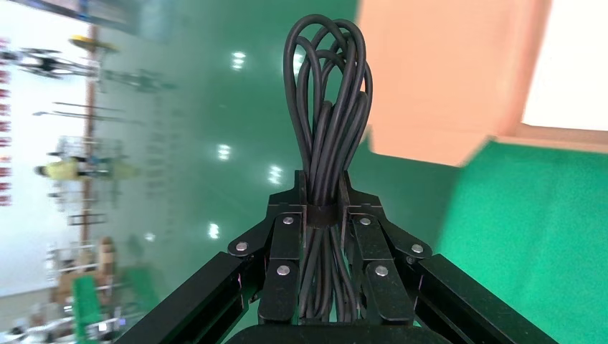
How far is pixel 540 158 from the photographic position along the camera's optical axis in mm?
366

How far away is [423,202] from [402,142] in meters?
0.098

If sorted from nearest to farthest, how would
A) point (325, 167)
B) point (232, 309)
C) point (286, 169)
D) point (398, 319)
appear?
point (398, 319)
point (232, 309)
point (325, 167)
point (286, 169)

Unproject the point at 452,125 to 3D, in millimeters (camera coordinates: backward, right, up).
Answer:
(-403, 191, 65)

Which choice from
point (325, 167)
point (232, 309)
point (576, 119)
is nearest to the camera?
point (232, 309)

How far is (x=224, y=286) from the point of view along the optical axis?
93 millimetres

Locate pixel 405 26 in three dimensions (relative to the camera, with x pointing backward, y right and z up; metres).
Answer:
(-0.453, 0.147, 0.219)

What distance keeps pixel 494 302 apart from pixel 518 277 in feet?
1.252

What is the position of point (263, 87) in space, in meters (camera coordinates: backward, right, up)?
(-0.774, -0.102, 0.219)

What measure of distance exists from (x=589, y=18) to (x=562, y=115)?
0.104 metres

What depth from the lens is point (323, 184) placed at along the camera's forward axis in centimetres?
15.5

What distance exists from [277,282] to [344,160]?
84 millimetres

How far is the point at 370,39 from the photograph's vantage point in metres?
0.497

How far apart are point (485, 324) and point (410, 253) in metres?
0.031

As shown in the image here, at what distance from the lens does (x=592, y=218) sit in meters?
0.335

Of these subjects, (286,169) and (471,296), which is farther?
(286,169)

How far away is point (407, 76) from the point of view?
0.451 metres

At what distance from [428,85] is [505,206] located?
7.37 inches

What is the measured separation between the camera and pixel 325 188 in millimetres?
155

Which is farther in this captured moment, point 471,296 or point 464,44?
point 464,44

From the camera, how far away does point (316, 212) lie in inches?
6.17

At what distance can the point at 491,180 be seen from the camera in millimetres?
405

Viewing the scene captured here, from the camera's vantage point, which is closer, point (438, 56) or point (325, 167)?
point (325, 167)
